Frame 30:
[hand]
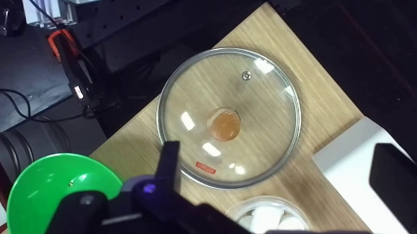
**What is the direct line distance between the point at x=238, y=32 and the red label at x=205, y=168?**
I'd say 167 millimeters.

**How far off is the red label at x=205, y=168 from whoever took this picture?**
That's 419 millimeters.

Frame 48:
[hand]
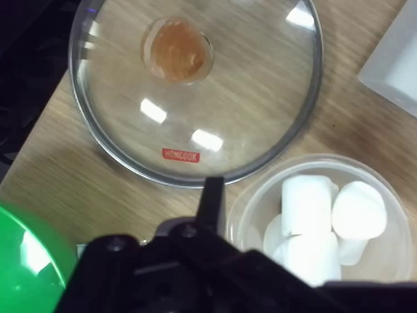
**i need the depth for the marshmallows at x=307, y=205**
200 millimeters, roughly.

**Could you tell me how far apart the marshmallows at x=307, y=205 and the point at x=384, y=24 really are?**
About 137 millimeters apart.

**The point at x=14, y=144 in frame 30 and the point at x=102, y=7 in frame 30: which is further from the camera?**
My answer is the point at x=14, y=144 in frame 30.

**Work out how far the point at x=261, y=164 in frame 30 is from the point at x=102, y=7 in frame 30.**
It comes to 284 millimeters.

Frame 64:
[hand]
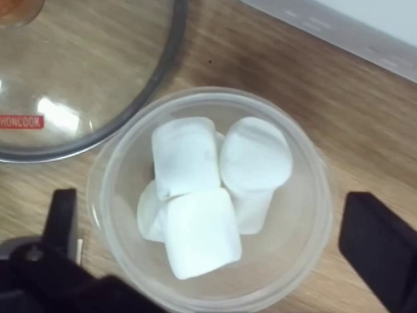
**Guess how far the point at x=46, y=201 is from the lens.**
Roughly 257 millimeters from the viewpoint.

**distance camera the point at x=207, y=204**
Maybe 186 millimeters.

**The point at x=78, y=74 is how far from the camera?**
Estimated at 250 millimeters.

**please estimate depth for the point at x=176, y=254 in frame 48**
Around 111 millimeters.

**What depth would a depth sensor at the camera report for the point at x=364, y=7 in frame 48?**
About 252 millimeters from the camera.

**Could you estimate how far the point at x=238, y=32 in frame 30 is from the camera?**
The point at x=238, y=32 in frame 30 sits about 413 millimeters away.

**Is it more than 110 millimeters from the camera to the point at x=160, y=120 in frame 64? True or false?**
true

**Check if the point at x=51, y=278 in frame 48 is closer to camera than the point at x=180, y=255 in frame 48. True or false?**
false

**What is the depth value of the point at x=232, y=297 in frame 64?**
It's roughly 208 millimeters from the lens.

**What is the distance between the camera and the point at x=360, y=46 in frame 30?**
The depth is 1181 millimeters.

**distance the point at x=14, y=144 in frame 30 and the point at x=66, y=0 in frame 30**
I'd say 479 millimeters.

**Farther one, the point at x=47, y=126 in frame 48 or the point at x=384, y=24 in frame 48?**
That would be the point at x=47, y=126 in frame 48.

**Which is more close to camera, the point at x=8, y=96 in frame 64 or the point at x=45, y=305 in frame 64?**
Should be the point at x=45, y=305 in frame 64.

